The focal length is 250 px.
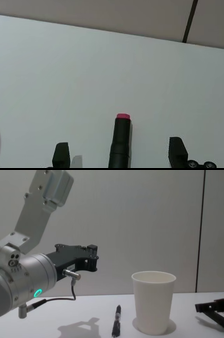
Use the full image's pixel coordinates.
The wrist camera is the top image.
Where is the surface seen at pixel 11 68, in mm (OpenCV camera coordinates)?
(-114, -18, 276)

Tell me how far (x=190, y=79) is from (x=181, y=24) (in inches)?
2.40

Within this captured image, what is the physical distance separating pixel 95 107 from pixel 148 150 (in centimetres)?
6.6

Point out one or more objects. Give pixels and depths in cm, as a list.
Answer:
- black red-tipped pen (120,140): 20.3 cm

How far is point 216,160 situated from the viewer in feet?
0.683

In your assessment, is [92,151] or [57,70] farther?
[57,70]

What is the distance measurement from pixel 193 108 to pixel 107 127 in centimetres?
8.6

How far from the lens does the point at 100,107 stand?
243 millimetres

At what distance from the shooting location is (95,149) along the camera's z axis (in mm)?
219

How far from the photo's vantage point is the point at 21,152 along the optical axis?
8.57 inches

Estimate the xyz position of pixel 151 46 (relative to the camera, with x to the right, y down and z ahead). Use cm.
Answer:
(4.7, -4.4, 28.5)

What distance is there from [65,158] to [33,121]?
9.9 centimetres

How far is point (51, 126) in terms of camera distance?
232 mm

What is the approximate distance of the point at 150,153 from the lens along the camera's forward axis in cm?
21.4

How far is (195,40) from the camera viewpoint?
27.6 centimetres

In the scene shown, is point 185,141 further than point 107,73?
No

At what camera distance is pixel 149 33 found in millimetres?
287

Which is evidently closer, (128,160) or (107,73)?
(128,160)
